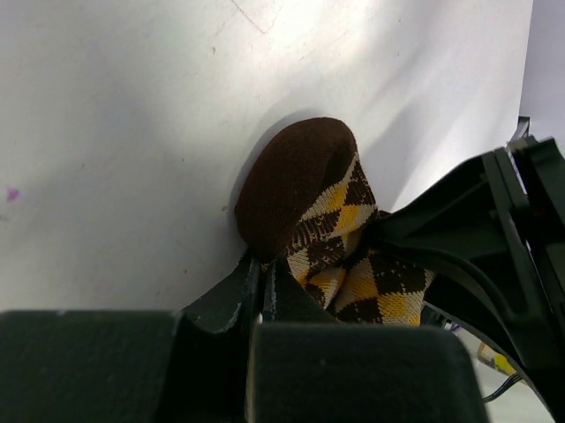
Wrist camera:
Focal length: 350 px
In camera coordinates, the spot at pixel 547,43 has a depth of 415 mm.
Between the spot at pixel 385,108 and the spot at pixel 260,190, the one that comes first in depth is the spot at pixel 260,190.
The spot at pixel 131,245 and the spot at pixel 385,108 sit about 161 mm from each other.
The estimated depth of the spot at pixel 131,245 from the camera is 111 mm.
